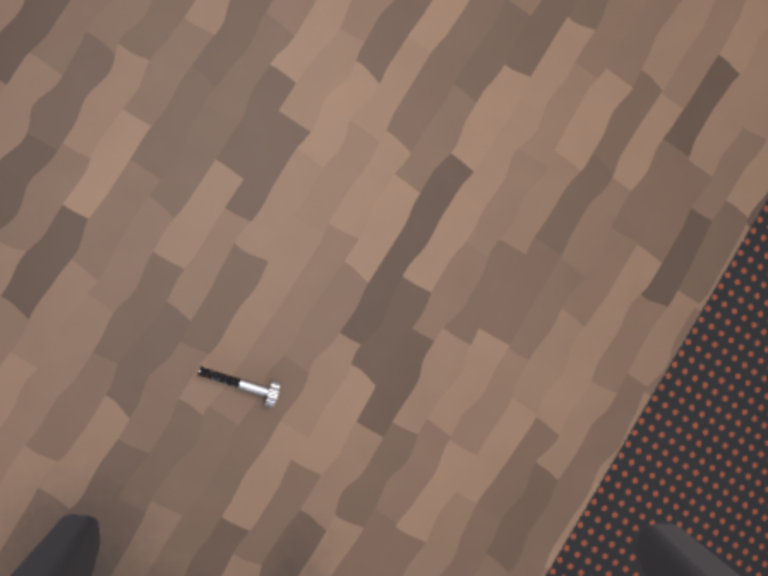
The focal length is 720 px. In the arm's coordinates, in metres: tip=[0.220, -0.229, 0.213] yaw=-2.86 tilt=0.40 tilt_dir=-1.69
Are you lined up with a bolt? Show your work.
Bolt: pixel (244, 384)
Going straight down, the gripper lands at: (247, 364)
Offset right in the picture ≈ -0.002 m
Offset up in the picture ≈ -0.008 m
Picture right, in the arm's axes = (cos(yaw), sin(yaw)) = (cos(-2.86), sin(-2.86)) = (-0.961, -0.278)
Picture up, in the arm's axes = (-sin(yaw), cos(yaw)) = (0.278, -0.961)
Move = offset right × picture right + offset up × picture up = -0.002 × (-0.961, -0.278) + (-0.008) × (0.278, -0.961) = (0.000, 0.008) m
Goal = tip + move = (0.220, -0.229) + (0.000, 0.008) = (0.220, -0.221) m
Length of the move = √(0.000² + 0.008²) = 0.008 m
Lined up (within 0.02 m)? 0.008 < 0.02, so yes
